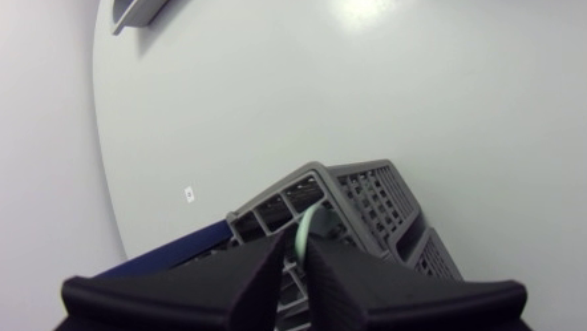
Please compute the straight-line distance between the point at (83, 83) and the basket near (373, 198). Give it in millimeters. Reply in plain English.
Estimated: 690 millimetres.
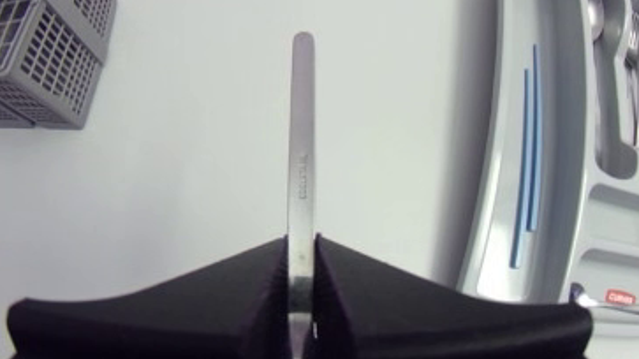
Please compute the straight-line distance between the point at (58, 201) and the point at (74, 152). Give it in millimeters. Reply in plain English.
Estimated: 46 millimetres.
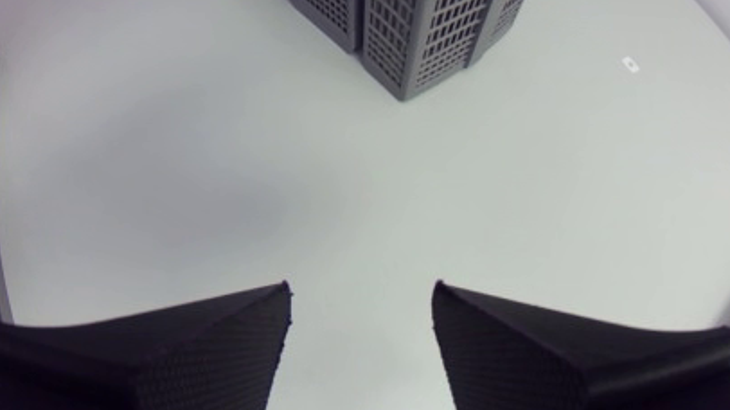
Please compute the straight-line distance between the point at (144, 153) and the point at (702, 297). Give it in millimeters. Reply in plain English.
Estimated: 477 millimetres.
